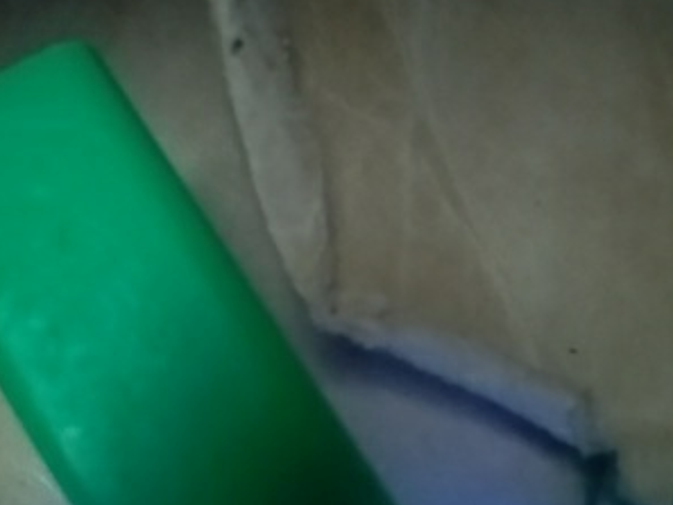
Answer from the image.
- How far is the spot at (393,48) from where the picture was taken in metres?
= 0.075
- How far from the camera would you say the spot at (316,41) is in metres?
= 0.074
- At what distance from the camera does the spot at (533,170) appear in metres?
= 0.075
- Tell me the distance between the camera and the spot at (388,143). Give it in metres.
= 0.073
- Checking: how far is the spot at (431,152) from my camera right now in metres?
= 0.073
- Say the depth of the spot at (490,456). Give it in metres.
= 0.067
